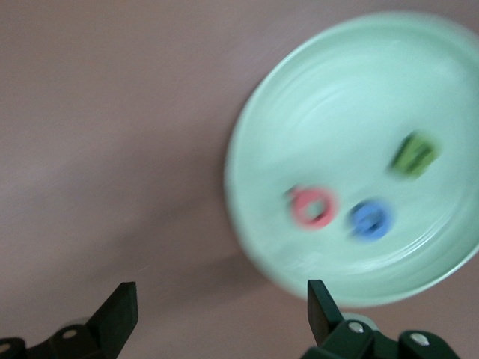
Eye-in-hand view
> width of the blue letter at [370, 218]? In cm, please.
3.4 cm
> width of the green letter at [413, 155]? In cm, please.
3.2 cm
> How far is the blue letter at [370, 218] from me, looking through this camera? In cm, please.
22.2 cm
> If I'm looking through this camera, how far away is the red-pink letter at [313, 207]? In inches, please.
8.7 in
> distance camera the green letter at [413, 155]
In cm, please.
21.3 cm
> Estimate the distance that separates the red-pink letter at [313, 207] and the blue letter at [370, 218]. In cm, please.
4.6 cm
